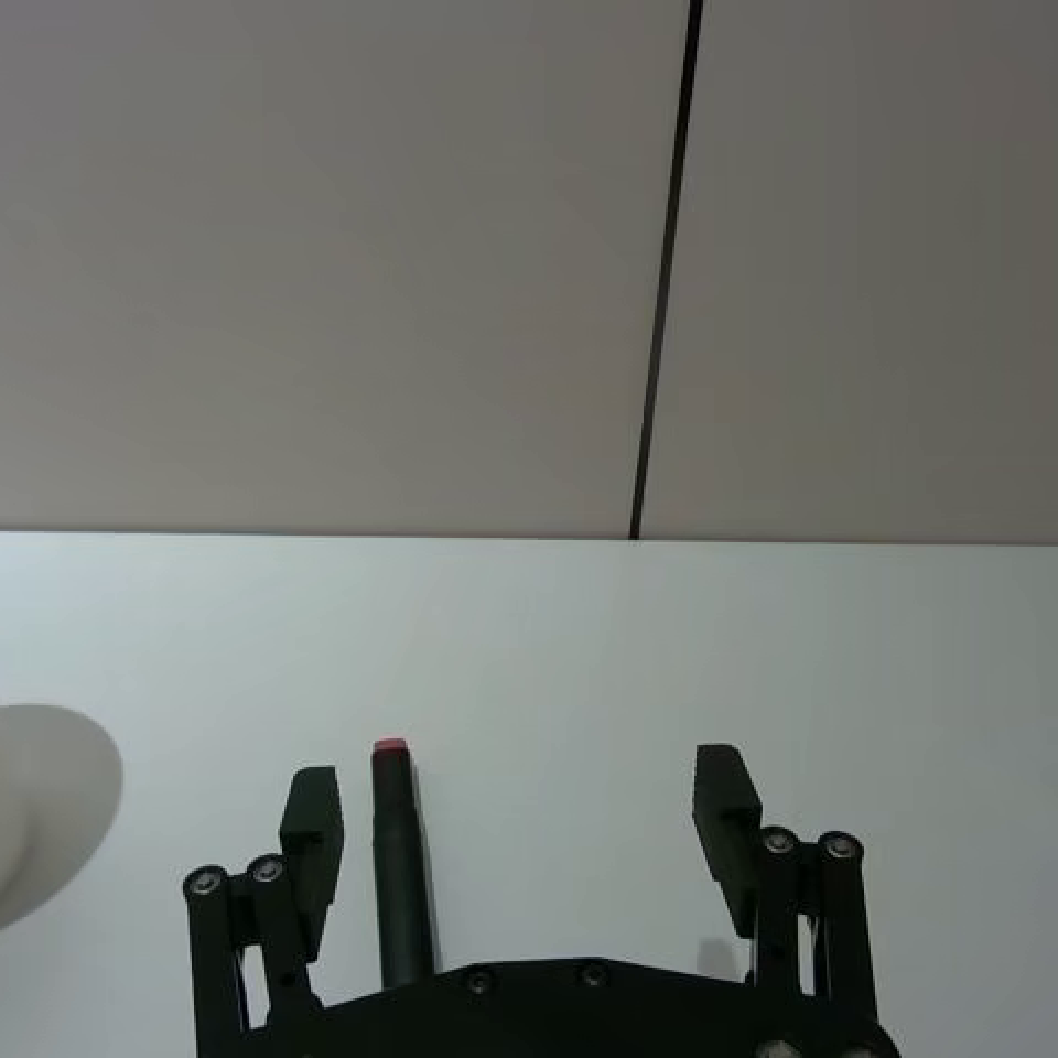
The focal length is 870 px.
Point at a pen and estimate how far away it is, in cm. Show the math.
Location: (397, 871)
Edges: (373, 864), (426, 860)
Size in pixels = √((426 - 373)² + (864 - 860)²) = 53 px
Actual size ≈ 1.7 cm
Distance = focal length · actual size / size in pixels = 870 · 1.7 / 53 = 27.9 cm
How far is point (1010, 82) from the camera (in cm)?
26.9
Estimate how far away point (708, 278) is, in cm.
31.6
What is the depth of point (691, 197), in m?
0.298
